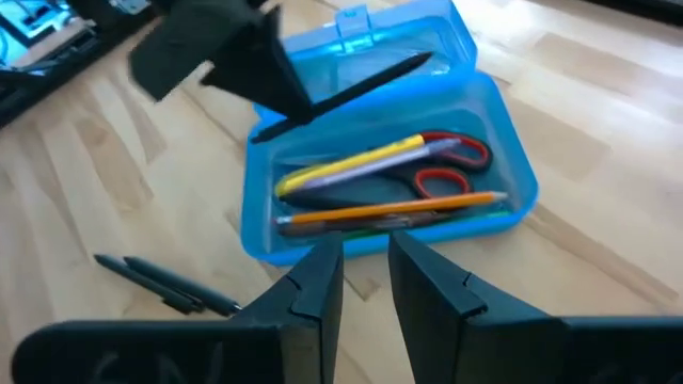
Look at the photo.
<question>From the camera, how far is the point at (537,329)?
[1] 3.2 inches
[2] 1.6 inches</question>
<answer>[2]</answer>
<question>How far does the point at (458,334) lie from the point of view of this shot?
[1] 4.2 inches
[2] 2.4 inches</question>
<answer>[2]</answer>
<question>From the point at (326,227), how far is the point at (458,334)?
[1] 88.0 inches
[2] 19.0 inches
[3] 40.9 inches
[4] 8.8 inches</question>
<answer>[4]</answer>
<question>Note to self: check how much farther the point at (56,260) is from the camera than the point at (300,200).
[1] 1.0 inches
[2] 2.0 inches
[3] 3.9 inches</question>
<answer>[2]</answer>
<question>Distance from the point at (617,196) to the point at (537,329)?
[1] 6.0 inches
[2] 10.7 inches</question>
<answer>[2]</answer>
